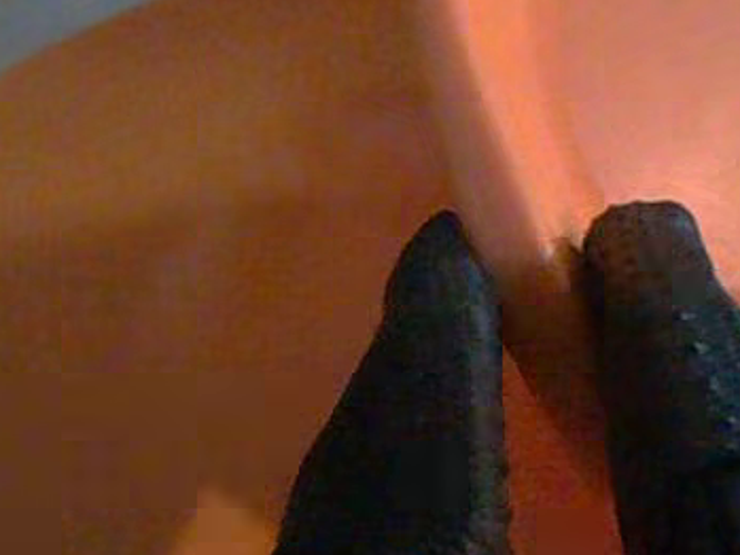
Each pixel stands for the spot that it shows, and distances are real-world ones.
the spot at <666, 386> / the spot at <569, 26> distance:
3.0 inches.
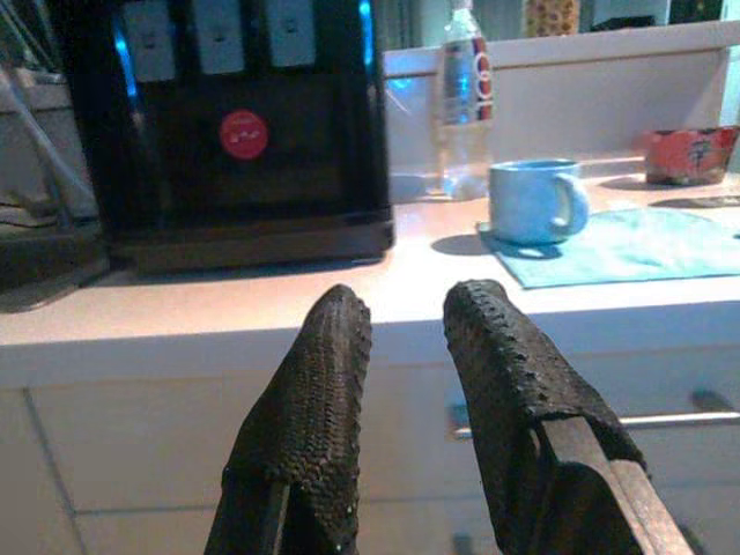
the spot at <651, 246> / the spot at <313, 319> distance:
15.7 inches.
